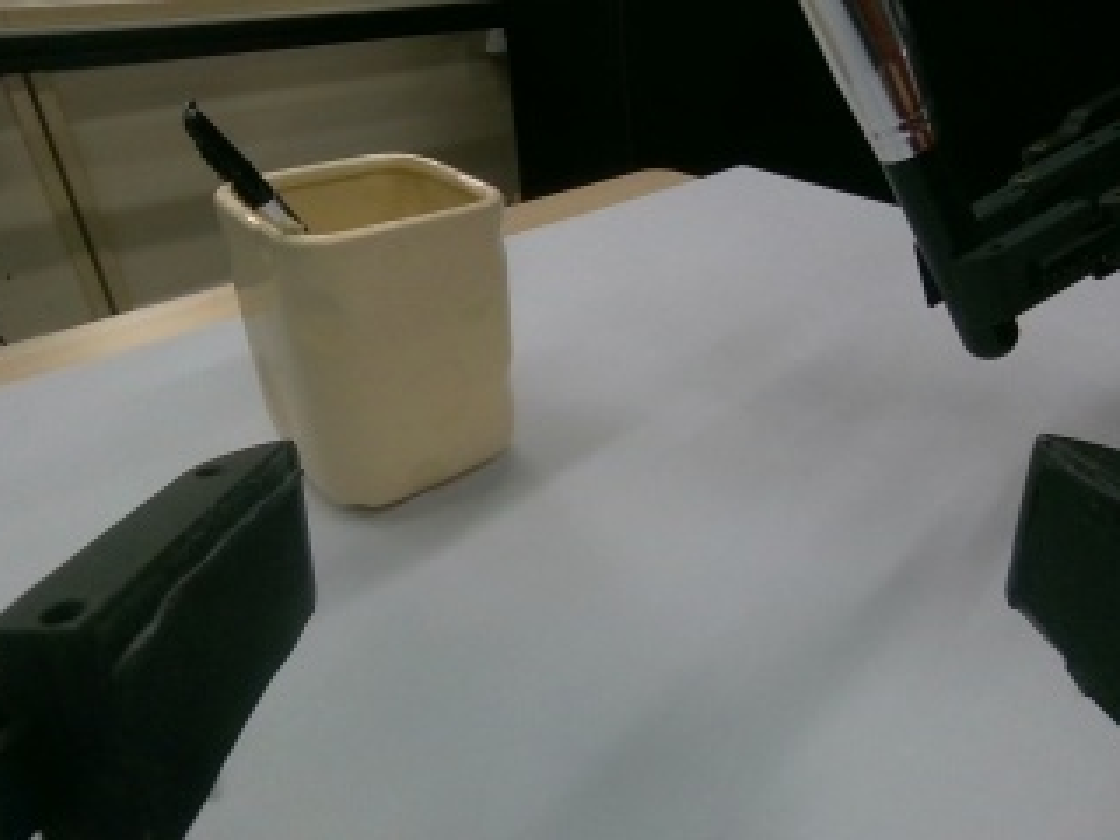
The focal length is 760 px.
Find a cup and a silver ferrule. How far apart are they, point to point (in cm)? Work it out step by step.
Cup: pixel (376, 313), depth: about 23.9 cm
Silver ferrule: pixel (887, 117), depth: about 19.4 cm
Difference across the image: about 15.0 cm
Depth difference = 23.9 - 19.4 = 4.5 cm
Total distance = sqrt(difference across the image^2 + depth difference^2) = sqrt(15.0^2 + 4.5^2) = 15.7 cm
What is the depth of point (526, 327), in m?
0.415
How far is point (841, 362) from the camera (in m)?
0.384
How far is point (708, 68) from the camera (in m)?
1.247
